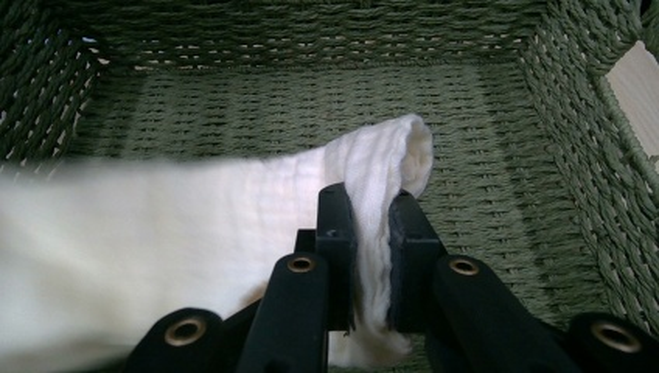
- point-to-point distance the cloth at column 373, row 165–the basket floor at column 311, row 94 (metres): 0.22
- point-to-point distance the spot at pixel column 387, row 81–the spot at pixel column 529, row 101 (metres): 0.12
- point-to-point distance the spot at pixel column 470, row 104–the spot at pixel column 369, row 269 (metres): 0.25
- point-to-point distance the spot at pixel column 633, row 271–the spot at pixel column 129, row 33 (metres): 0.37
